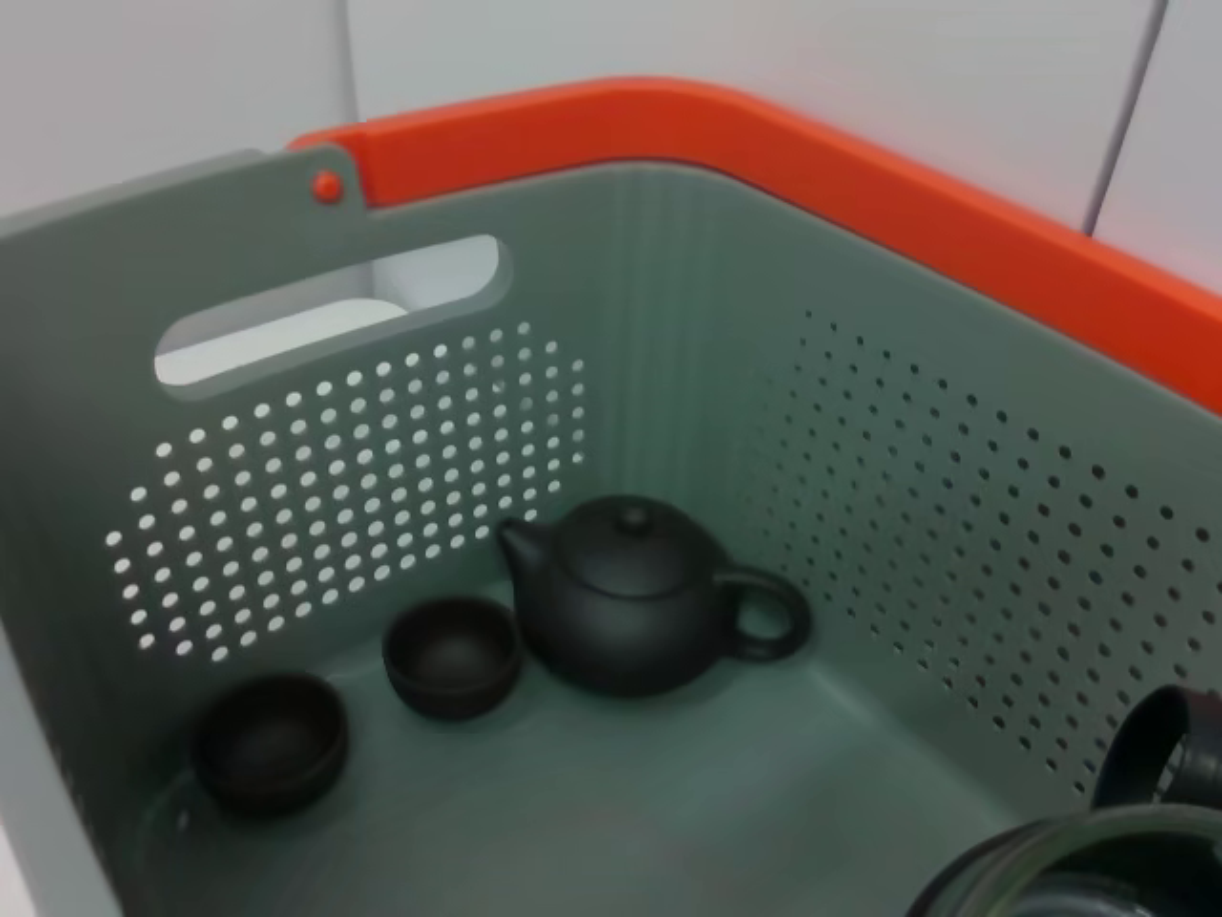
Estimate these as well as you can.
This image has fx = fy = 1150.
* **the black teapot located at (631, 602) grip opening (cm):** 9
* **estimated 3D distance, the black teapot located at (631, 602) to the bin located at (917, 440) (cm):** 11
